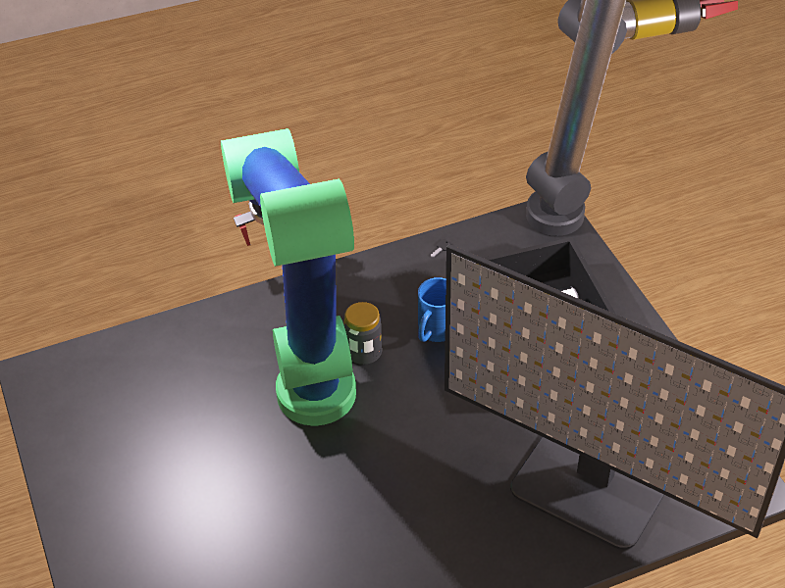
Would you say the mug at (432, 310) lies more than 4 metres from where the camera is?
nope
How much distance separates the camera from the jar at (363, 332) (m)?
2.23
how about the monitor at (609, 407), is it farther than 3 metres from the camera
nope
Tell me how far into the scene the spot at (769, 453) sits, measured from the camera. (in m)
1.81
